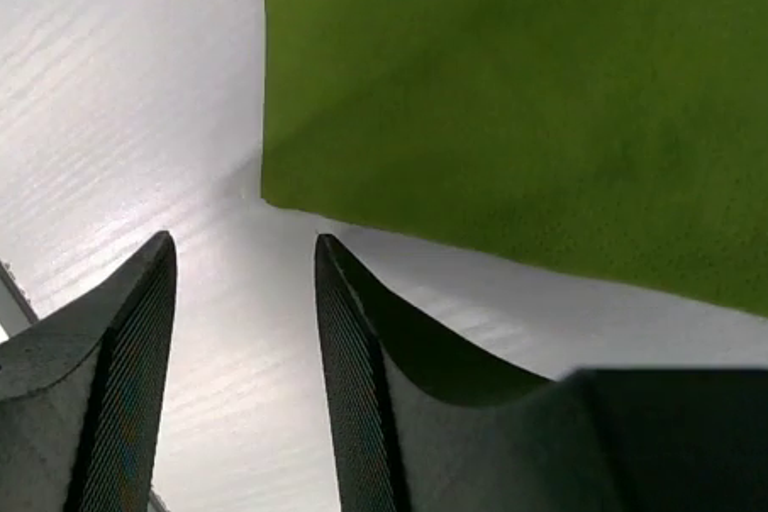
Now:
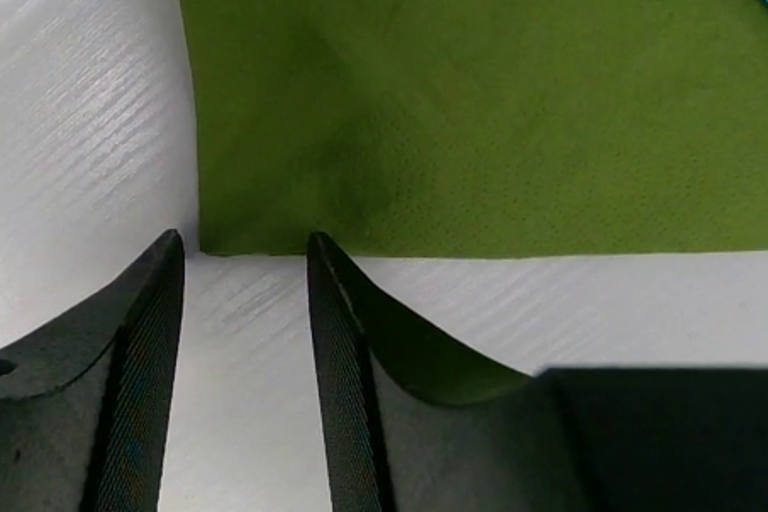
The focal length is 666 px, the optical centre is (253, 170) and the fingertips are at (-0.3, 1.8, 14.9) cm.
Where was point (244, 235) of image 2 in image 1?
[300, 191]
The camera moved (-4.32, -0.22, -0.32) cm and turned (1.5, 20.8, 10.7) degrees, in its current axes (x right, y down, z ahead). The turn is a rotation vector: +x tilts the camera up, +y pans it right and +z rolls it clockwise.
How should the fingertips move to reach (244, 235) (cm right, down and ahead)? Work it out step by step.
In image 1: (300, 191)
Lens distortion: small
With the camera's turn undone = (300, 191) rotated by (-1.5, -20.8, -10.7) degrees = (59, 224)
Disparity in x = 59 - 244 = -185 px
Pixels from centre = 59 - 253 = -194 px
Depth = (focal length * move right - pixels from centre * move ahead) / disparity = (666 * (-4.32) - (-194) * (-0.32)) / (-185) = (-2877.12 - 62.08) / (-185) = -2939.2 / (-185) = 15.9 cm
Right of the camera = (x - centre x) * depth / focal length = (244 - 253) * 15.9 / 666 = -0.2 cm
Down from the camera = (y - centre y) * depth / focal length = (235 - 170) * 15.9 / 666 = 1.6 cm
Offset = (right, down, depth) - fingertips = (-0.2, 1.6, 15.9) - (-0.3, 1.8, 14.9) = (0.1, -0.2, 1.0) cm
Between the fingers? maybe
